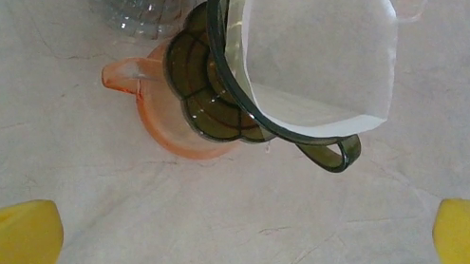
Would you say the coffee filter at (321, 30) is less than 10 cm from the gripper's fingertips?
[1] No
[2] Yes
1
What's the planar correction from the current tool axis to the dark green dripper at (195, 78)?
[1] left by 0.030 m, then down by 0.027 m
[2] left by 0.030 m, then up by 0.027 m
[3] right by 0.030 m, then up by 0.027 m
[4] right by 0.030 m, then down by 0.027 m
1
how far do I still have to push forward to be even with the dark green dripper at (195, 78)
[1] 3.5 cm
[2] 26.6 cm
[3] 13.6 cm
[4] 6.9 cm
3
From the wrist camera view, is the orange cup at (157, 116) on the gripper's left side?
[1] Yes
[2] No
1
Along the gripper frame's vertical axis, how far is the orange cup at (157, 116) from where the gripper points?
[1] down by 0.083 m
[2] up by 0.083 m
1
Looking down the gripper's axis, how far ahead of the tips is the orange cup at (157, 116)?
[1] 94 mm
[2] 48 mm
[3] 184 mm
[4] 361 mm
3
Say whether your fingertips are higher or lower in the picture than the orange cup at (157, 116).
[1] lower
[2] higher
1
